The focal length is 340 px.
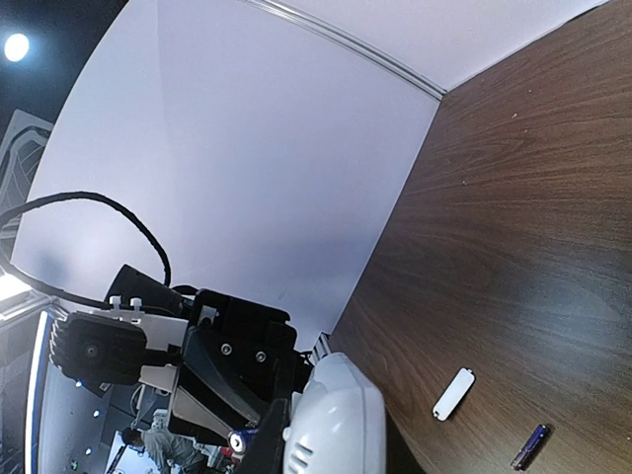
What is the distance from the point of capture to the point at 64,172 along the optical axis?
71.1cm

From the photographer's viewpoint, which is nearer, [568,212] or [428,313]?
[568,212]

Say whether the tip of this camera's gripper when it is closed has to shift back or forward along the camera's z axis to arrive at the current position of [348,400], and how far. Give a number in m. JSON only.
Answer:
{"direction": "back", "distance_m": 0.028}

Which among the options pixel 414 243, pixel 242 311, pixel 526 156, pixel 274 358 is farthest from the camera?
pixel 414 243

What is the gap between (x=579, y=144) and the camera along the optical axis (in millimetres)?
287

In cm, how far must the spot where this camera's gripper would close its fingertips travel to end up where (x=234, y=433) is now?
5.1

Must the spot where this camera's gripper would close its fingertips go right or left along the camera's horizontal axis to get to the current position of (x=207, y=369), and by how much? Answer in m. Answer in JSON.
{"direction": "left", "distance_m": 0.058}

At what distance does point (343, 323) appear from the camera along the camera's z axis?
744mm

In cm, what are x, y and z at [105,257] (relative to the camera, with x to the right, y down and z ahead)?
(-55.8, 5.7, 74.4)

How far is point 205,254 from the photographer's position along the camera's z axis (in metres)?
0.79

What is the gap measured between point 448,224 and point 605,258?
0.30 meters

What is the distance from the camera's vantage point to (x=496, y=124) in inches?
19.02

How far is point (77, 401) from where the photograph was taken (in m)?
3.65

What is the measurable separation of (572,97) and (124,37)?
3.371 ft

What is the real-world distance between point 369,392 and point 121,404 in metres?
6.33

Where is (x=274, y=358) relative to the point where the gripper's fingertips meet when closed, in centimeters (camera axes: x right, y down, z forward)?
(-2.9, 1.7, 9.1)

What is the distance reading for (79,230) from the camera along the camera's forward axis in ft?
2.39

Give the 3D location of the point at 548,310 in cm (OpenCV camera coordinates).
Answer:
(21.0, 7.0, 25.5)

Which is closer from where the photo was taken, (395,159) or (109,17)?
(395,159)

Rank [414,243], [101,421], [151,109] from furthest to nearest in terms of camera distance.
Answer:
[101,421] → [151,109] → [414,243]

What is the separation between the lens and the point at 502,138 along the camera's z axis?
453 millimetres

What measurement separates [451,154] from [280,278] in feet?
1.60

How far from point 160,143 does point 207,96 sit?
16.8cm

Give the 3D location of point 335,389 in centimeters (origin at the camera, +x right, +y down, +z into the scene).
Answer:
(0.3, 3.4, 6.8)

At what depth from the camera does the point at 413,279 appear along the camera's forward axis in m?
0.54

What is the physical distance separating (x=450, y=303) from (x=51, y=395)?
5038 mm

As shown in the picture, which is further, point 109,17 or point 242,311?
point 109,17
